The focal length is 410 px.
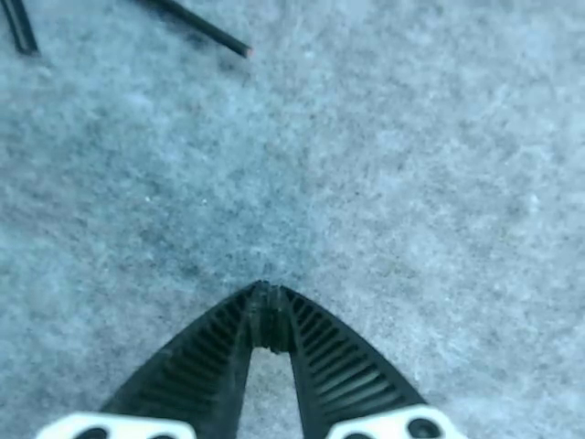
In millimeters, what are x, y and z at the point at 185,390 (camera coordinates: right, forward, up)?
(-24, 84, -35)

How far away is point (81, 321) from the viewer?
12.3cm

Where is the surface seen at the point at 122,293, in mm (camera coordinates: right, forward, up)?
(-53, 123, -22)

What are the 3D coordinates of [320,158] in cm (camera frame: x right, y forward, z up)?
(0.5, 12.1, 1.8)

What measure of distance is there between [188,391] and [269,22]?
0.097m

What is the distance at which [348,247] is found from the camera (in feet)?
0.410

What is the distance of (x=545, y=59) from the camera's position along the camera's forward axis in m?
0.122

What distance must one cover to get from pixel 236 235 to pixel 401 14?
79 millimetres

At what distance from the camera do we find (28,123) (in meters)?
0.116

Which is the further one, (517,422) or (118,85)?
(517,422)

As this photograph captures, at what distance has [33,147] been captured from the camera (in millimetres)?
117

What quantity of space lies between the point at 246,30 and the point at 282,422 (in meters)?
0.119

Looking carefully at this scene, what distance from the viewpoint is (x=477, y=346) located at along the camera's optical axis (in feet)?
0.436

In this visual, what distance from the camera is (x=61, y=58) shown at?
0.375 ft

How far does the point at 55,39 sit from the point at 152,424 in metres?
0.104

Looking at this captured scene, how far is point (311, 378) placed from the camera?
0.089 m

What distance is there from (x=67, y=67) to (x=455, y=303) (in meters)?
0.134

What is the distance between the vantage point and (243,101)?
0.388 ft

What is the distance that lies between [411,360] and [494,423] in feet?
0.123
